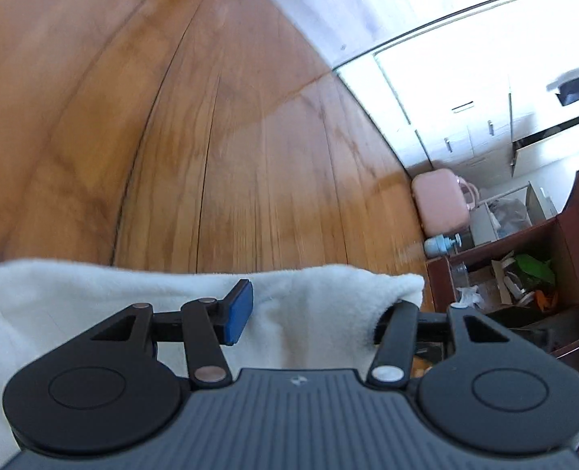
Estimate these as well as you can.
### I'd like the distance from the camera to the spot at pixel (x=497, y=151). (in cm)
98.5 centimeters

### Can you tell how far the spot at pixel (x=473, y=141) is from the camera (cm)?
94.5 centimeters

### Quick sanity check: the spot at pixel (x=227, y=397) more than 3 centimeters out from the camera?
yes

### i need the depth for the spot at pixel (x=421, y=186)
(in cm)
116.8 centimeters

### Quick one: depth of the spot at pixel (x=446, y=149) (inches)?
38.9 inches

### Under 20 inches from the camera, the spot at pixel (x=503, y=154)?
no

